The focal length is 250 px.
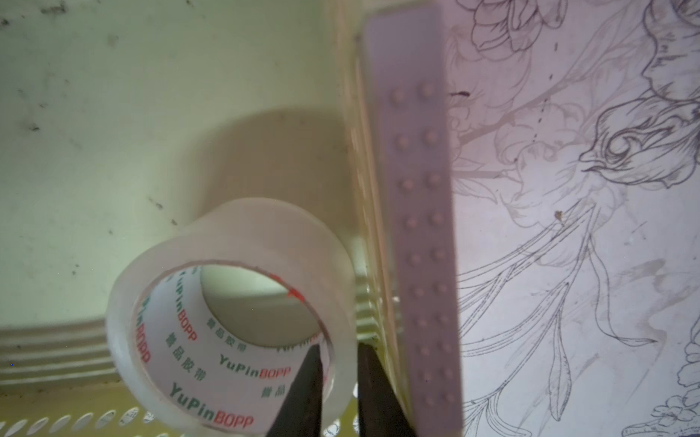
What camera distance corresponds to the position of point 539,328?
0.15m

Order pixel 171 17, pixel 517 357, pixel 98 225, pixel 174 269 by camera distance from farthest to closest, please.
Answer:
1. pixel 517 357
2. pixel 98 225
3. pixel 171 17
4. pixel 174 269

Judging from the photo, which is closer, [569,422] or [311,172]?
[311,172]

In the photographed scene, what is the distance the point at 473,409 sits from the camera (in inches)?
6.63

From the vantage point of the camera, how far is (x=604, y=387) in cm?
16.2

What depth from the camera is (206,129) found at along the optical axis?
11.8 cm

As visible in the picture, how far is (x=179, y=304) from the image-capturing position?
120 mm

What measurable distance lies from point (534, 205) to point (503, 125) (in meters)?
0.04

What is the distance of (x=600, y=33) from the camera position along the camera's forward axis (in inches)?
4.27

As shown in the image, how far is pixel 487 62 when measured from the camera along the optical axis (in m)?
0.11

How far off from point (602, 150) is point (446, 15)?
0.304 ft

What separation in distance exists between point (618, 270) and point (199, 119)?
224 millimetres

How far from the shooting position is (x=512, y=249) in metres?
0.14

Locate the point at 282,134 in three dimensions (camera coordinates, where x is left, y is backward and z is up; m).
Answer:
(0.032, -0.119, 0.037)

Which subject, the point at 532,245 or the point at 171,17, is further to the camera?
the point at 532,245

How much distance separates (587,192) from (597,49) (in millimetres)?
58

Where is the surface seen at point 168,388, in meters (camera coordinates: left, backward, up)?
(0.078, -0.106, -0.068)
